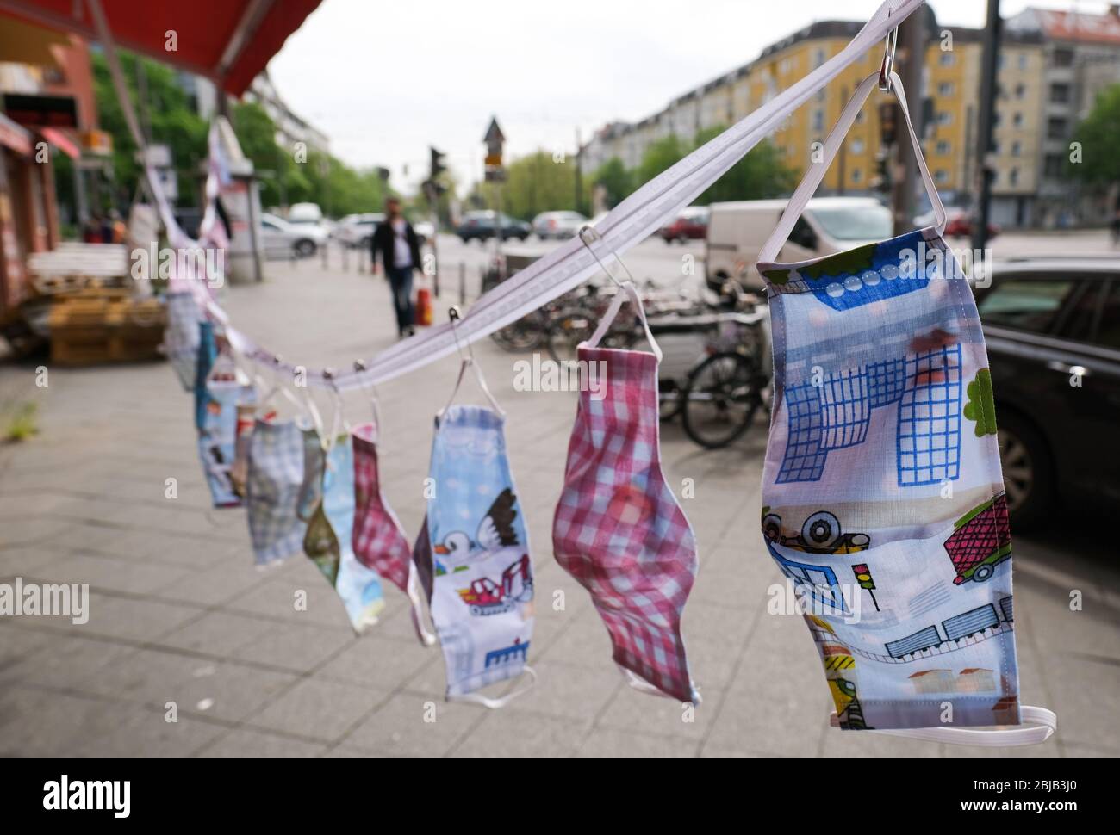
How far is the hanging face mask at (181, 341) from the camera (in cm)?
312.4
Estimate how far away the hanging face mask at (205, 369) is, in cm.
287.3
